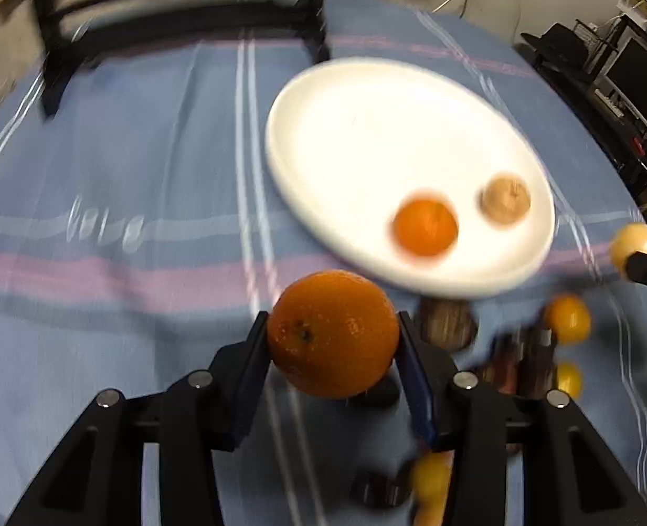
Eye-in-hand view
Q: Checking: how far is the white oval ceramic dish near (348, 124) from my camera right now?
A: 10.7 in from the camera.
Q: Let me know the depth of the small tan round fruit near (506, 201).
A: 8.8 in, roughly.
Q: Could you estimate how far the blue striped tablecloth near (96, 313) is from the camera?
A: Maybe 6.5 in.
Q: Please compare the small orange mandarin near (426, 226) and the large round orange fruit near (333, 334) and say which is nearer to the camera.
A: The large round orange fruit, I think.
Q: Which sits in front relative to the camera, pixel (144, 419) or pixel (548, 335)?
A: Pixel (144, 419), by the look of it.
Q: Could you estimate how far pixel (461, 376) is from the camera?
A: The camera is 3.1 in from pixel (461, 376).
Q: is pixel (384, 45) more distant from the lens than pixel (552, 283)
True or false?
A: true
Q: What is the depth value of pixel (522, 92)?
A: Roughly 14.2 in.
